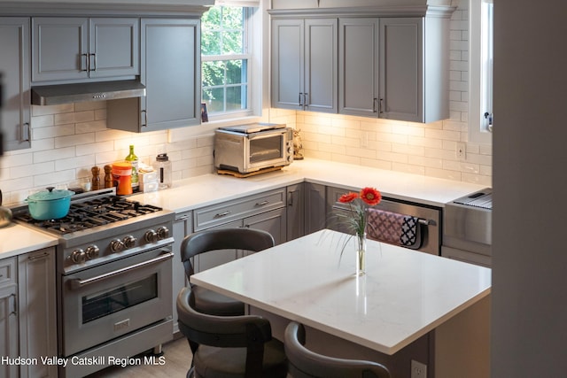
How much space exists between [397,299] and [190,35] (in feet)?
8.79

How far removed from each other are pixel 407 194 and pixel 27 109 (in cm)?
260

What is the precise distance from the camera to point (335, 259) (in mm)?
3715

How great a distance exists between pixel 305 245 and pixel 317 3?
2450 mm

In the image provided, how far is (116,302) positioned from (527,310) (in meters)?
3.62

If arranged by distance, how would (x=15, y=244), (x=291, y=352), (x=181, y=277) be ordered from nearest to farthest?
1. (x=291, y=352)
2. (x=15, y=244)
3. (x=181, y=277)

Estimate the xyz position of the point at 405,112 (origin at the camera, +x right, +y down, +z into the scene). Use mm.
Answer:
(906, -567, 5234)

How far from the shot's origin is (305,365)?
253 centimetres

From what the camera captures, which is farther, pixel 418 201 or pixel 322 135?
pixel 322 135

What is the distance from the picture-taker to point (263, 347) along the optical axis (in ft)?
9.78

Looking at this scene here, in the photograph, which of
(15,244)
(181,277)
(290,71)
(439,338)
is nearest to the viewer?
(439,338)

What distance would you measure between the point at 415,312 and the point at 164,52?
272 cm

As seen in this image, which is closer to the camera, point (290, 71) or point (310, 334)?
point (310, 334)

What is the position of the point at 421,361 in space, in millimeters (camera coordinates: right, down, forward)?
(619, 776, 3160)

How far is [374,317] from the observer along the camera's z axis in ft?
9.55

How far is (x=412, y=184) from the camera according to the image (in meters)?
5.34

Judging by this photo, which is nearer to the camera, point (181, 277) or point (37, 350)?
point (37, 350)

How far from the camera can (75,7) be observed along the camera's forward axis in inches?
164

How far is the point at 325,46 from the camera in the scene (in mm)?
5648

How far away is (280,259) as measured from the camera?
3.71m

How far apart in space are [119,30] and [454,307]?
2.76 m

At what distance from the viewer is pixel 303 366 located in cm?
254

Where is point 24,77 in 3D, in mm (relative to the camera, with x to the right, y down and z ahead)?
(-1496, -644, 4062)
